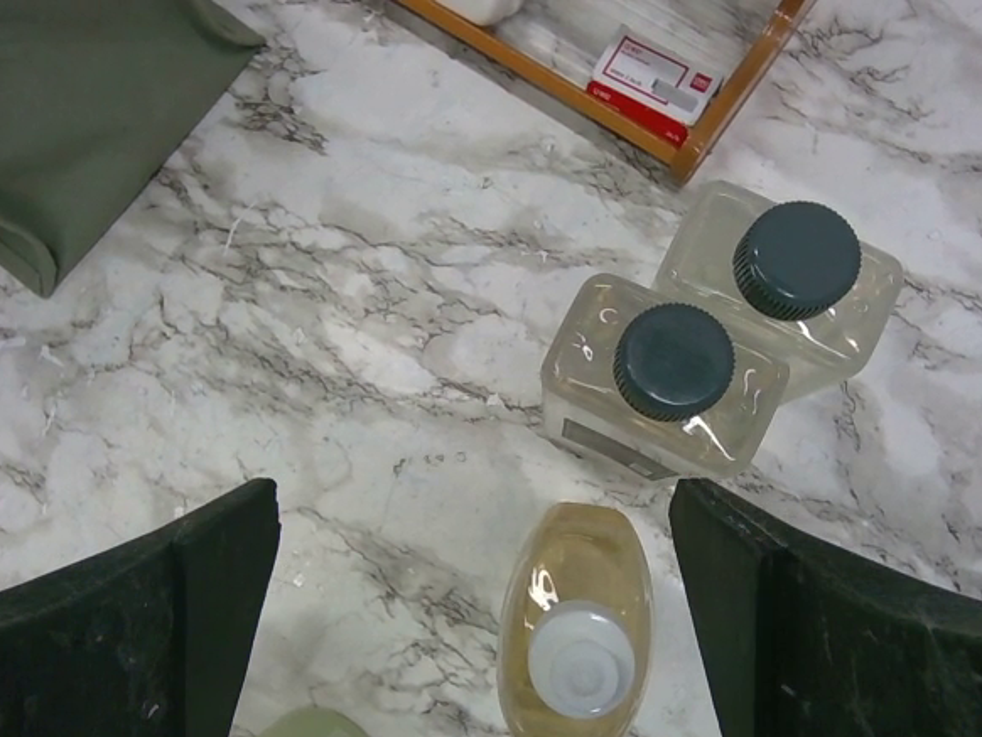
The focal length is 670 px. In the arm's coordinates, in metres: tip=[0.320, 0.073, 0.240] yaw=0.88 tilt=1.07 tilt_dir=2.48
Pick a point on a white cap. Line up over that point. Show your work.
White cap: at (579, 645)
Where the gripper would land: (514, 514)
Gap right in the picture ≈ 0.025 m
Gap up in the picture ≈ -0.041 m
Picture right, in the arm's axes = (cos(yaw), sin(yaw)) = (cos(0.88), sin(0.88)) = (0.637, 0.771)
Picture up, in the arm's axes = (-sin(yaw), cos(yaw)) = (-0.771, 0.637)
Move = gap right × picture right + gap up × picture up = 0.025 × (0.637, 0.771) + (-0.041) × (-0.771, 0.637) = (0.048, -0.007) m
Goal = tip + move = (0.320, 0.073) + (0.048, -0.007) = (0.368, 0.066) m
Distance to move = √(0.048² + (-0.007)²) = 0.049 m
Lined up before moving (within 0.02 m)? 0.049 ≥ 0.02, so no
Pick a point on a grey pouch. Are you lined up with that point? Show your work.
Grey pouch: at (85, 91)
Where the gripper would land: (514, 514)
Gap right in the picture ≈ -0.243 m
Gap up in the picture ≈ 0.244 m
Picture right, in the arm's axes = (cos(yaw), sin(yaw)) = (cos(0.88), sin(0.88)) = (0.637, 0.771)
Picture up, in the arm's axes = (-sin(yaw), cos(yaw)) = (-0.771, 0.637)
Move = gap right × picture right + gap up × picture up = -0.243 × (0.637, 0.771) + 0.244 × (-0.771, 0.637) = (-0.343, -0.032) m
Goal = tip + move = (0.320, 0.073) + (-0.343, -0.032) = (-0.023, 0.041) m
Distance to move = √((-0.343)² + (-0.032)²) = 0.344 m
Lined up (within 0.02 m)? 0.344 ≥ 0.02, so no
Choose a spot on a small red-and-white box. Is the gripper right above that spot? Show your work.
Small red-and-white box: at (658, 88)
Where the gripper would land: (514, 514)
Gap right in the picture ≈ 0.089 m
Gap up in the picture ≈ 0.239 m
Picture right, in the arm's axes = (cos(yaw), sin(yaw)) = (cos(0.88), sin(0.88)) = (0.637, 0.771)
Picture up, in the arm's axes = (-sin(yaw), cos(yaw)) = (-0.771, 0.637)
Move = gap right × picture right + gap up × picture up = 0.089 × (0.637, 0.771) + 0.239 × (-0.771, 0.637) = (-0.128, 0.221) m
Goal = tip + move = (0.320, 0.073) + (-0.128, 0.221) = (0.192, 0.294) m
Distance to move = √((-0.128)² + 0.221²) = 0.255 m
Lined up (within 0.02 m)? 0.255 ≥ 0.02, so no
